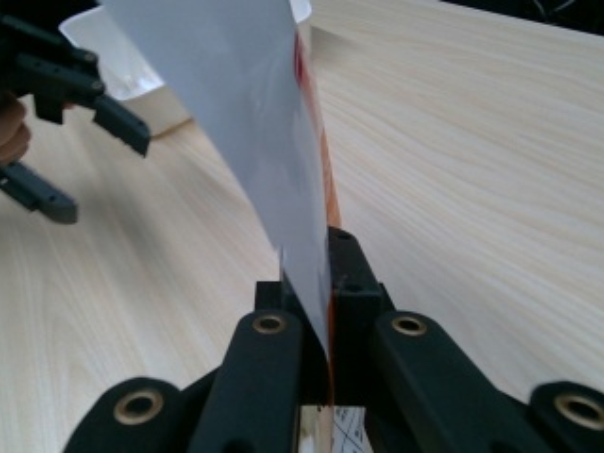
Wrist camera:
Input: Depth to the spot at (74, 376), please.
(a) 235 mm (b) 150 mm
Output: a
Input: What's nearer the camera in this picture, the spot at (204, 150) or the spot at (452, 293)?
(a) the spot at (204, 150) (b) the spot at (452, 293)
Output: b
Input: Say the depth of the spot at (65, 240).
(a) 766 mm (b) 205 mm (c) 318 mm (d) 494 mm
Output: c
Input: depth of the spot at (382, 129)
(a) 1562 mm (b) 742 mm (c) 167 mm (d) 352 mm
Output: d
